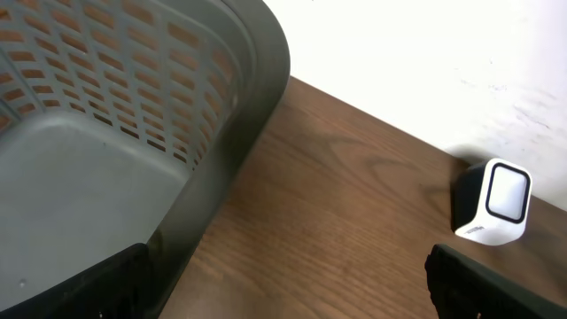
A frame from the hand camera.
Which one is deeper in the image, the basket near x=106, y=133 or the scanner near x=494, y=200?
The scanner lies farther out.
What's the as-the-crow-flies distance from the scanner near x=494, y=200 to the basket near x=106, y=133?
Straight line: 56.6 centimeters.
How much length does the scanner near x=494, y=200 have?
Roughly 14.2 centimeters at its longest.
